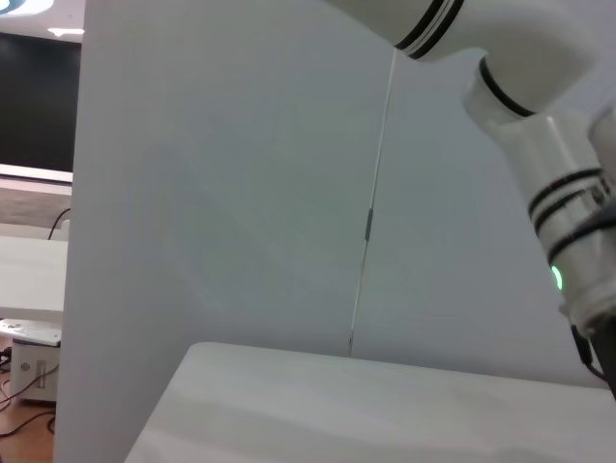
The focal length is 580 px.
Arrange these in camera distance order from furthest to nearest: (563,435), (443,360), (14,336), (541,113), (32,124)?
(32,124) > (14,336) > (443,360) > (563,435) > (541,113)

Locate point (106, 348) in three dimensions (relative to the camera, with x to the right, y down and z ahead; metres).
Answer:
(-0.261, 0.152, 0.768)

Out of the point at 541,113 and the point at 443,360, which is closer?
the point at 541,113

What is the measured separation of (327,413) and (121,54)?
477mm

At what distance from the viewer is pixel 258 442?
537mm

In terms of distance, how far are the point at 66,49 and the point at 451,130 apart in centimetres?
320.1

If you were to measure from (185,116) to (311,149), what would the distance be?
0.160m

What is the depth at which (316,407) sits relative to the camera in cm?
61.8

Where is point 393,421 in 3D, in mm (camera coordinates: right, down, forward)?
(87, 194, 600)

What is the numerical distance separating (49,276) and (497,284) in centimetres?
70.5

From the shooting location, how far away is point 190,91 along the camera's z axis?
0.717 metres

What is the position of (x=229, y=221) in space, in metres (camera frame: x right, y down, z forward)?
(-0.100, -0.013, 0.746)

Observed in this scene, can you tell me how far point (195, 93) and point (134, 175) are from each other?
0.127 meters

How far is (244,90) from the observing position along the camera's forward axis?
0.719 m

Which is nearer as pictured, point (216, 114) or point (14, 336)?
point (216, 114)

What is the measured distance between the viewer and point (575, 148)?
442 mm

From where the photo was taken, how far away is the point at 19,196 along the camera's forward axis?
353.5 cm

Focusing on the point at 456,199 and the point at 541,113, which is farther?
the point at 456,199

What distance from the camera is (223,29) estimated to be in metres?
0.707

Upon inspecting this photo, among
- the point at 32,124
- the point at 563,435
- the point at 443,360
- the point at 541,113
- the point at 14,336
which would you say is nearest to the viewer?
the point at 541,113

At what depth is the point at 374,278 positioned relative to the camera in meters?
0.764

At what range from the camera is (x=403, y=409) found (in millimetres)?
629

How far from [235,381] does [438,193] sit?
0.340m
